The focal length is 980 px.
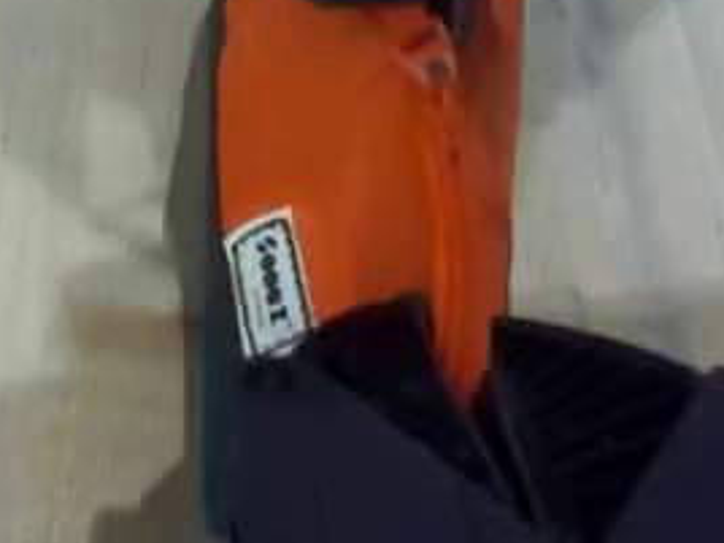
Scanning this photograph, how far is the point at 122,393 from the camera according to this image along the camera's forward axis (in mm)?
256

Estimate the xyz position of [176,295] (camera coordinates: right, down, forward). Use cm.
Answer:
(-5.3, 0.7, 27.6)

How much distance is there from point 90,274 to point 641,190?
199mm

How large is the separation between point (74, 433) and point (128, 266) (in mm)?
52

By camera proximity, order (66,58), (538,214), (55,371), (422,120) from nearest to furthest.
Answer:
(422,120), (55,371), (66,58), (538,214)

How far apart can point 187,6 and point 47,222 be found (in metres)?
0.101

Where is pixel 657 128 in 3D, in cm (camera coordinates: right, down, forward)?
(10.8, -5.3, 38.3)

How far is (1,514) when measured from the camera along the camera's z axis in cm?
23.0

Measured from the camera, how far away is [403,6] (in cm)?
19.6

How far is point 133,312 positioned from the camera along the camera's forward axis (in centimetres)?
26.8

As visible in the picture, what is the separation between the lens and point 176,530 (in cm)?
24.4

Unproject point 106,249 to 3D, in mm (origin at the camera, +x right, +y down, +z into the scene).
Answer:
(-73, -6, 274)

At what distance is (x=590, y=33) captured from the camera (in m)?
0.398

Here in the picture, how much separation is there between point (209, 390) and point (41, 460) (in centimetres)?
4.8

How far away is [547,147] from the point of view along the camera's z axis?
35.8cm

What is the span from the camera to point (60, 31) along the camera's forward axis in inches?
12.05

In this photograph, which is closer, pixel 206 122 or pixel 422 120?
pixel 422 120

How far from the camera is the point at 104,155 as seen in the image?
0.949ft

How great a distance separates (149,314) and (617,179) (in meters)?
0.179

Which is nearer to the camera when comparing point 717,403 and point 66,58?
point 717,403

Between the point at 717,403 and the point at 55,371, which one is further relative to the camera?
the point at 55,371

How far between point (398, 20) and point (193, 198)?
117mm

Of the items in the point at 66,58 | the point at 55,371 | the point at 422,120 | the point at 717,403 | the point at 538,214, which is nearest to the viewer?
the point at 717,403
